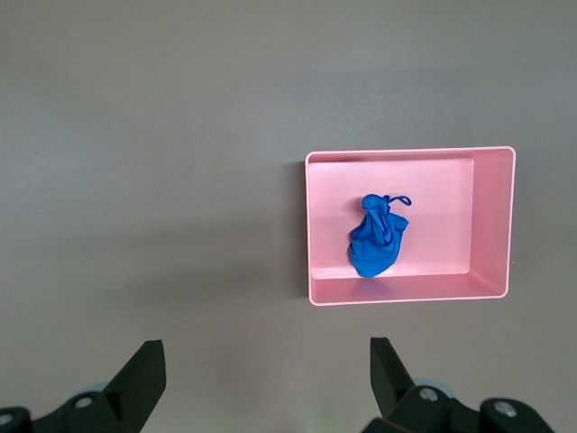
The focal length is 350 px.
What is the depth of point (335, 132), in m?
0.602
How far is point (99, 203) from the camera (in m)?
0.613
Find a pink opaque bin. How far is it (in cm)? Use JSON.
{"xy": [453, 257], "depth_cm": 64.2}
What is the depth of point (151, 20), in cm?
57.0
